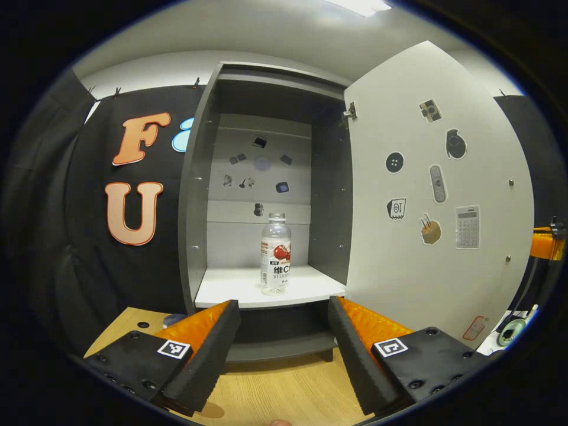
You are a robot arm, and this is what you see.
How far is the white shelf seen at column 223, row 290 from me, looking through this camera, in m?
Roughly 0.370 m from the viewpoint.
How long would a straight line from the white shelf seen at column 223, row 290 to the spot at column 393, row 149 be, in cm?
That's roughly 46.6 cm.
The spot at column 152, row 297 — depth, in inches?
23.8 in from the camera.
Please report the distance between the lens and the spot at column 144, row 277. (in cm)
60.0 cm, roughly.
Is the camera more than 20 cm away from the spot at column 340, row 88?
yes
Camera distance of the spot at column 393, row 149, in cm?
The camera is 27.6 cm from the spot at column 393, row 149.
